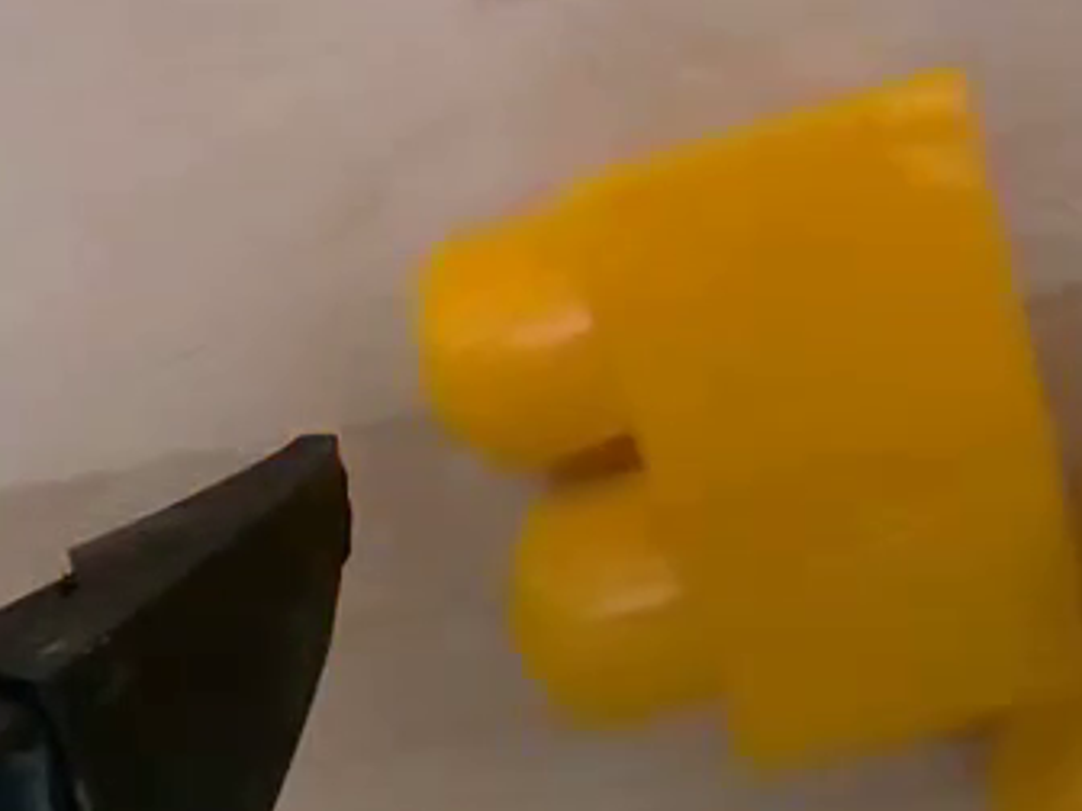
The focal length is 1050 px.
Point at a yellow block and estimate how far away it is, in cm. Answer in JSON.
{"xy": [809, 423], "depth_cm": 9.8}
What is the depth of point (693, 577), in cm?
10.3
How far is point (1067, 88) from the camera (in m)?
0.121
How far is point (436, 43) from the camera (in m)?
0.124
